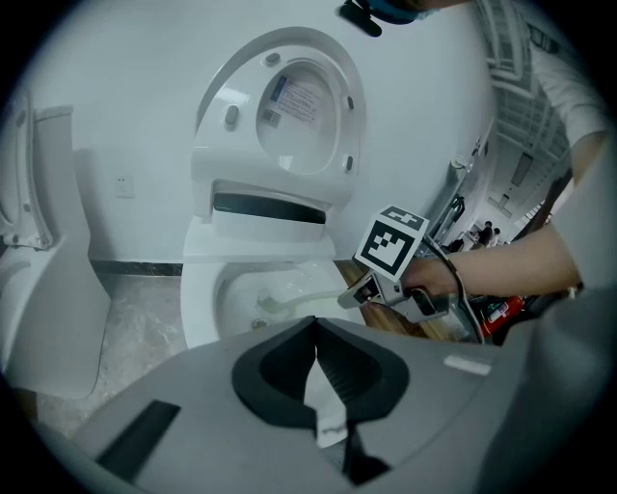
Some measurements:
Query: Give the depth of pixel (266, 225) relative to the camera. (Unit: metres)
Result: around 0.337 metres
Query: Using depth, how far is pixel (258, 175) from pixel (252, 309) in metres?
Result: around 0.384 metres
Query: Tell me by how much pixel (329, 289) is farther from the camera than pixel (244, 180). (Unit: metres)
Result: around 0.129 metres
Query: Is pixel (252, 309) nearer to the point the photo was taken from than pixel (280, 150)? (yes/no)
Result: no
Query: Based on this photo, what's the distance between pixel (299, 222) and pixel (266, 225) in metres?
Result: around 0.089 metres
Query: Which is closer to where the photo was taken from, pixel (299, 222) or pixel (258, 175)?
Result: pixel (258, 175)
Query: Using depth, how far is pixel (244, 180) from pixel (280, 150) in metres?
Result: around 0.146 metres
